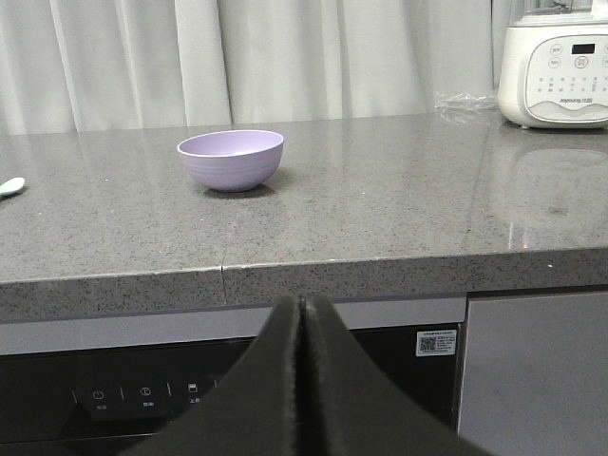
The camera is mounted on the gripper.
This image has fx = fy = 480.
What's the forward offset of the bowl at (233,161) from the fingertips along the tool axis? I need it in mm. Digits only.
423
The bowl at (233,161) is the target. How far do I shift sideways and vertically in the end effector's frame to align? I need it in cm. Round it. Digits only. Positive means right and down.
-8, 7
